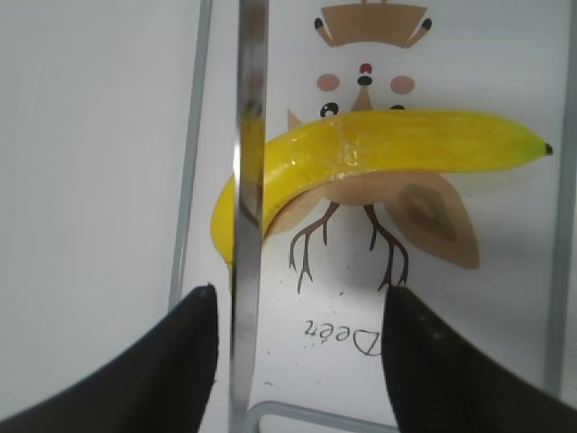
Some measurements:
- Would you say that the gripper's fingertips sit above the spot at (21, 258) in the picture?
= no
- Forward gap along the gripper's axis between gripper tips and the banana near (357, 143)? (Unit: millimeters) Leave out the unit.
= 123
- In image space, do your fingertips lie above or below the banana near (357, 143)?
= below
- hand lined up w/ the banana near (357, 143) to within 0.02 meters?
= no
